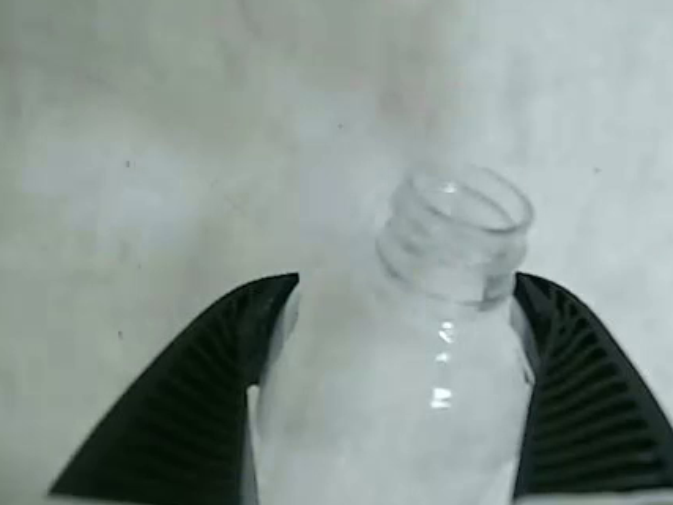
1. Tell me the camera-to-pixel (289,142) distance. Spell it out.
six inches
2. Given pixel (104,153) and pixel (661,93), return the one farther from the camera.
pixel (104,153)
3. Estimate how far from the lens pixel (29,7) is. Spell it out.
six inches
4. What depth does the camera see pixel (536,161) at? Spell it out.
five inches
